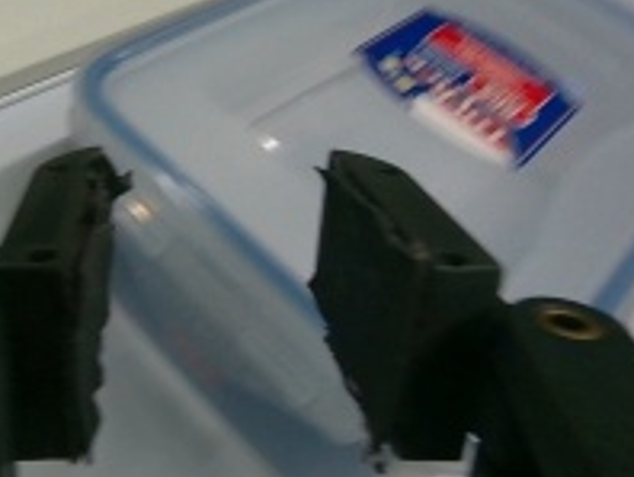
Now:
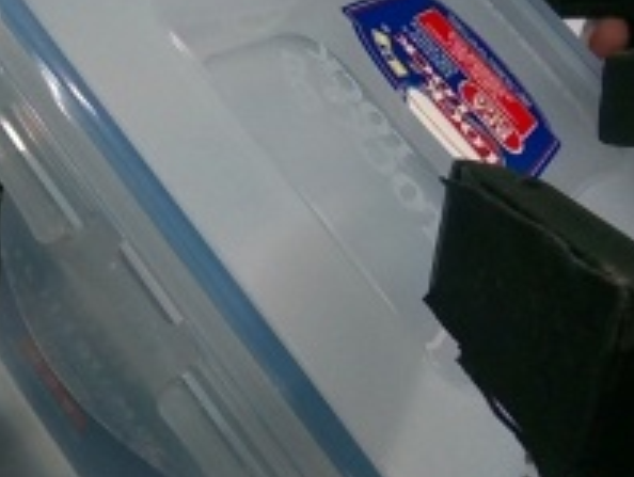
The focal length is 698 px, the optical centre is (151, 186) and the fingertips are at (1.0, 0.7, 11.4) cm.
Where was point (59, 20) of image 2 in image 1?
[141, 120]
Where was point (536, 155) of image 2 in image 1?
[548, 122]
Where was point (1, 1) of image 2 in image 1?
[103, 115]
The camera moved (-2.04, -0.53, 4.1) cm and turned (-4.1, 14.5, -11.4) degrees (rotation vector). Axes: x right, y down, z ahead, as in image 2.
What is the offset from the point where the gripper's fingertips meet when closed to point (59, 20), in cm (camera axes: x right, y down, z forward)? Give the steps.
Match in image 1: (141, 120)
Lens distortion: small
Without the rotation = (141, 120) rotated by (4.1, -14.5, 11.4) degrees = (-21, 47)
Disparity in x = -21 − 59 = -80 px
Pixels from centre = -21 − 151 = -172 px
Depth = (focal length × move right − pixels from centre × move ahead) ÷ disparity = (698 × (-2.04) − (-172) × 4.1) ÷ (-80) = (-1423.92 − (-705.2)) ÷ (-80) = -718.72 ÷ (-80) = 9.0 cm
Right of the camera = (x − centre x) × depth ÷ focal length = (59 − 151) × 9.0 ÷ 698 = -1.2 cm
Down from the camera = (y − centre y) × depth ÷ focal length = (20 − 186) × 9.0 ÷ 698 = -2.1 cm
From the fingertips = (right, down, depth) − fingertips = (-1.2, -2.1, 9.0) − (1.0, 0.7, 11.4) = (-2.2, -2.8, -2.4) cm
Is that point where the fingertips would close? no
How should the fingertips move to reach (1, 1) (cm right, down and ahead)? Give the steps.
Match in image 1: (103, 115)
Lens distortion: small
Without the rotation = (103, 115) rotated by (4.1, -14.5, 11.4) degrees = (-61, 32)
Disparity in x = -61 − 1 = -62 px
Pixels from centre = -61 − 151 = -212 px
Depth = (focal length × move right − pixels from centre × move ahead) ÷ disparity = (698 × (-2.04) − (-212) × 4.1) ÷ (-62) = (-1423.92 − (-869.2)) ÷ (-62) = -554.72 ÷ (-62) = 8.9 cm
Right of the camera = (x − centre x) × depth ÷ focal length = (1 − 151) × 8.9 ÷ 698 = -1.9 cm
Down from the camera = (y − centre y) × depth ÷ focal length = (1 − 186) × 8.9 ÷ 698 = -2.4 cm
From the fingertips = (right, down, depth) − fingertips = (-1.9, -2.4, 8.9) − (1.0, 0.7, 11.4) = (-2.9, -3.1, -2.5) cm
Is that point where the fingertips would close? no
